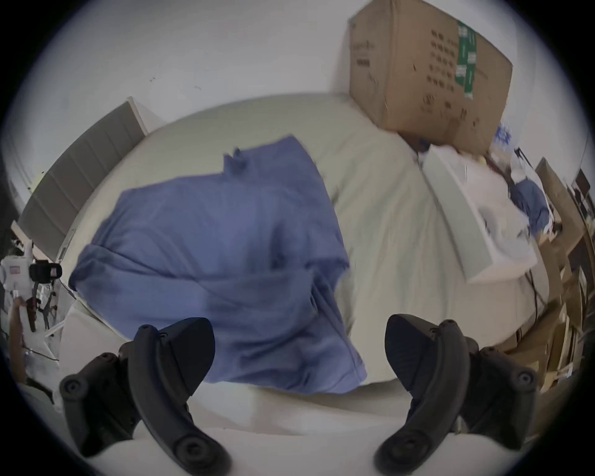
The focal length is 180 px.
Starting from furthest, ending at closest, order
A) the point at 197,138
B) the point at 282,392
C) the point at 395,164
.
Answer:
1. the point at 197,138
2. the point at 395,164
3. the point at 282,392

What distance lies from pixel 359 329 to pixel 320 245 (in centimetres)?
11.3

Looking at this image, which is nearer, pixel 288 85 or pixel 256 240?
pixel 256 240

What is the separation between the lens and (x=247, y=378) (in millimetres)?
142

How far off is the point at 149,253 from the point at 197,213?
0.387 ft

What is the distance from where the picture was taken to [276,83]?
0.77 meters

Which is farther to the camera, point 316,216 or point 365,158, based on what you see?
point 365,158

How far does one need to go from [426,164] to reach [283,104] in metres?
0.65

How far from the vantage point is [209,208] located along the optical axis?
0.908 ft

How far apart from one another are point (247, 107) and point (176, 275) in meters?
0.84

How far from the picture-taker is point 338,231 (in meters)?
0.24

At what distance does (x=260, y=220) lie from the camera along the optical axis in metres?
0.25

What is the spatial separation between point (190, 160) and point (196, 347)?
1.658 ft

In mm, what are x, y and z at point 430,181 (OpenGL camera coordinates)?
(290, 123, -300)

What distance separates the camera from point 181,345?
57 millimetres

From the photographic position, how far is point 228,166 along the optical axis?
352 mm

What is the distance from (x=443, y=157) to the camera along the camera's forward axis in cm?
25.9

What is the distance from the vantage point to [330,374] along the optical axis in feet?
0.45

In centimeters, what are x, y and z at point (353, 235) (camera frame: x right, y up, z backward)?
(7.9, 0.4, -23.9)

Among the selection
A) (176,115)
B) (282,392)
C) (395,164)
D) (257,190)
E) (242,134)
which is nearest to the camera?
(282,392)

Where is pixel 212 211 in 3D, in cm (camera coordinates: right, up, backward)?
(-14.3, 4.4, -27.2)

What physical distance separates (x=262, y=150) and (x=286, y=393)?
0.46m
